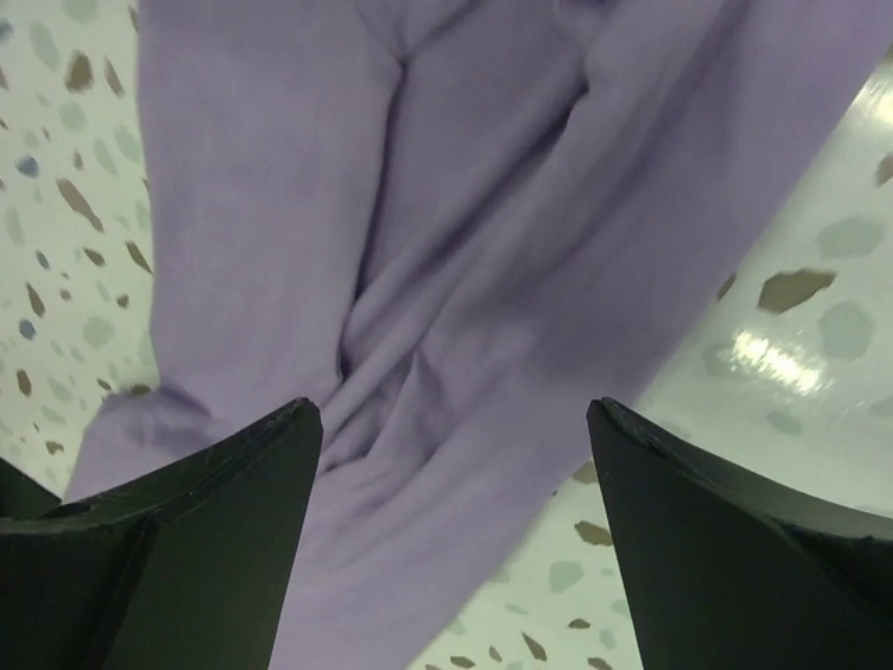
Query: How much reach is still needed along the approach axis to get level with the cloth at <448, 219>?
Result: roughly 7.3 centimeters
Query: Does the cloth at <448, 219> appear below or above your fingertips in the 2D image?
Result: above
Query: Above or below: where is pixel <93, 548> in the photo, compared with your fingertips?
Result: below
